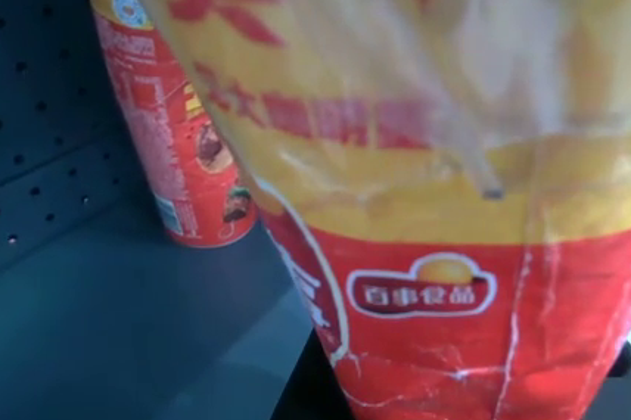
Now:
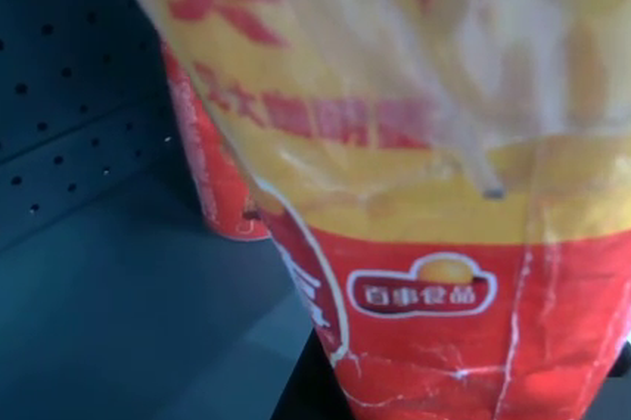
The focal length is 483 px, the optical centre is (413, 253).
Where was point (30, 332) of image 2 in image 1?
[8, 360]
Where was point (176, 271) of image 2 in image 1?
[153, 295]
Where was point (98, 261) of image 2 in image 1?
[76, 288]
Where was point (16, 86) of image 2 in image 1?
out of view
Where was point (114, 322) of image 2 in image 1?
[92, 347]
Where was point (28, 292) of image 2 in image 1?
[7, 321]
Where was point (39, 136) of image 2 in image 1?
[15, 168]
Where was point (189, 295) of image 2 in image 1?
[167, 318]
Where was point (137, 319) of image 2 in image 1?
[115, 343]
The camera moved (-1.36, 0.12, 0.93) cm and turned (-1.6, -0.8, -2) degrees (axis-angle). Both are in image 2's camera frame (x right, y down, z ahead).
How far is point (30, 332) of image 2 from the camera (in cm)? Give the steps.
In image 1: (8, 360)
Lens distortion: too large to triangulate
Estimated depth ≈ 24.4 cm
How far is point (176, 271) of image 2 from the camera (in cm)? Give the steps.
In image 1: (153, 295)
Lens distortion: small
Corrected for the turn = (153, 295) rotated by (1.6, 0.8, 2) degrees = (161, 272)
Parallax in x = 161 − 176 = -15 px
Pixels from centre = 161 − 413 = -252 px
Depth = (focal length × move right − pixels from centre × move ahead) / parallax = (483 × (-1.36) − (-252) × 0.93) / (-15) = (-656.88 − (-234.36)) / (-15) = -422.52 / (-15) = 28.2 cm
